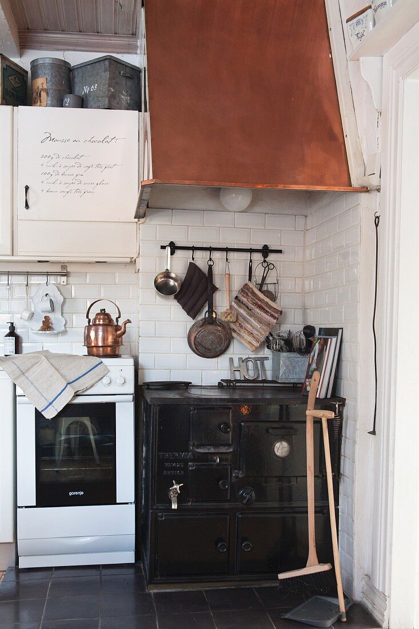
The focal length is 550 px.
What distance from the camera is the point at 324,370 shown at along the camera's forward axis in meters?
2.59

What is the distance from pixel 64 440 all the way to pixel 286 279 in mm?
1505

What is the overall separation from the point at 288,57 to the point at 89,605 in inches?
103

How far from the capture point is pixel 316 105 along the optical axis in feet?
8.45

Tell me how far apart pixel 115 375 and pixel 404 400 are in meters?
1.39

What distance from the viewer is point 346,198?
260 centimetres

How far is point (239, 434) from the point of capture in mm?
2506

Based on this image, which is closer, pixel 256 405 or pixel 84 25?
pixel 256 405

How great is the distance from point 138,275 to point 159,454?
123 cm

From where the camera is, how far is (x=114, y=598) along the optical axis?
8.00ft

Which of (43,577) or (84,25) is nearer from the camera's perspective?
(43,577)

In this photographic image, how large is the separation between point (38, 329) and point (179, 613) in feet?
5.72

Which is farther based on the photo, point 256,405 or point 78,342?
point 78,342

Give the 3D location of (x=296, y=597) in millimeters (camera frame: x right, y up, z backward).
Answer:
(384, -1250, -2447)

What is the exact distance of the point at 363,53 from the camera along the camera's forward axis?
232 cm

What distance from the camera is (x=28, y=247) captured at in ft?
9.65

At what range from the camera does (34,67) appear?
311cm

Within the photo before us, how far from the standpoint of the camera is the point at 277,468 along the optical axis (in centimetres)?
252

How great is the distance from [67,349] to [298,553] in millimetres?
1704

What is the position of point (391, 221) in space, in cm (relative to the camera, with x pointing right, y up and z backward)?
(74, 38, -225)

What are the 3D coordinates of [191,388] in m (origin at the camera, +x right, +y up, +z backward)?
(-0.10, -0.39, -2.94)
